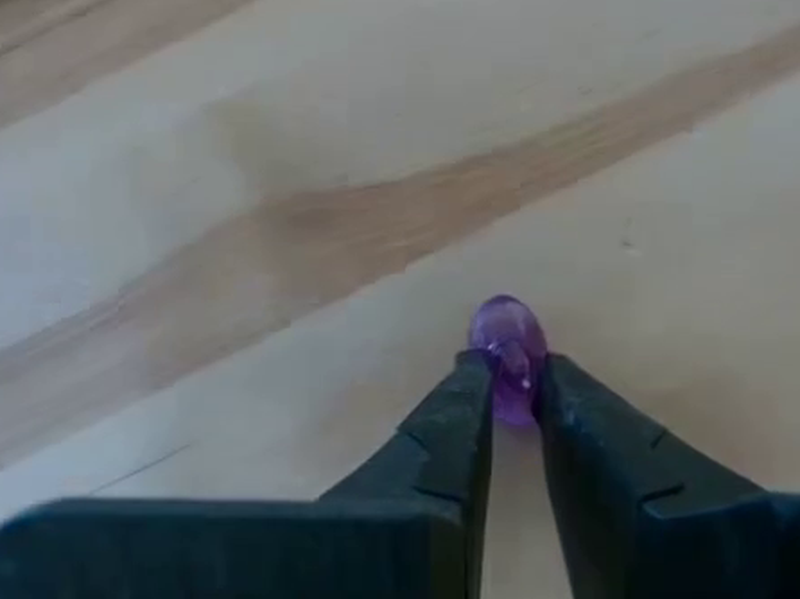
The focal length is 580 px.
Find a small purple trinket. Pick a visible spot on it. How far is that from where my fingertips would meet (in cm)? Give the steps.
Where the fingertips would meet: at (520, 387), depth ≈ 11.0 cm
Small purple trinket: at (506, 348), depth ≈ 8.8 cm
Ahead = object depth - fingertip depth = 8.8 - 11.0 = -2.2 cm
Right of the fingertips ≈ -0.4 cm
Down from the fingertips ≈ -1.0 cm
Distance = sqrt(ahead^2 + right^2 + down^2) = sqrt((-2.2)^2 + (-0.4)^2 + (-1.0)^2) = 2.4 cm
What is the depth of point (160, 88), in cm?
8.4
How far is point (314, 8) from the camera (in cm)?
8.3
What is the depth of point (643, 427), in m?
0.075
